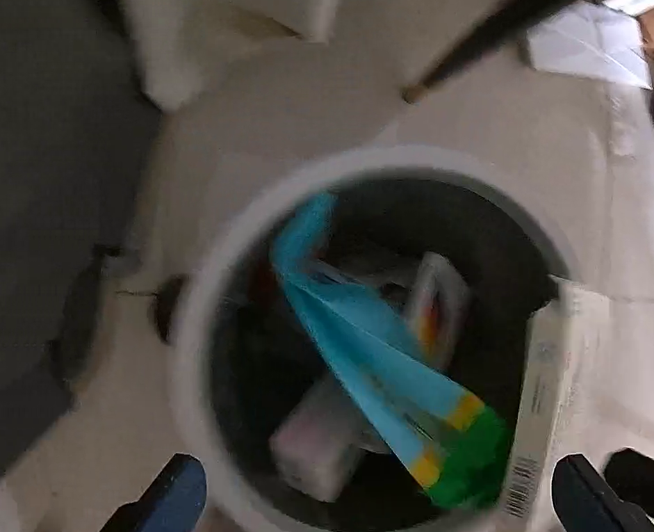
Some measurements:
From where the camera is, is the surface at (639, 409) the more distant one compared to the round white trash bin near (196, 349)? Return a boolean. true
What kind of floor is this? It is a pale beige or grey floor that looks tiled.
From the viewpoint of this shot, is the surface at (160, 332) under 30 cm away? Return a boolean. false
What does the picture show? A blurry view down into a round bin with a pale rim and dark inside, holding a blue, green and yellow wrapper and other packaging, with gripper tips at the bottom edge.
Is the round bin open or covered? Open at the top
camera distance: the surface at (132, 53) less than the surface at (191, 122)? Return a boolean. true
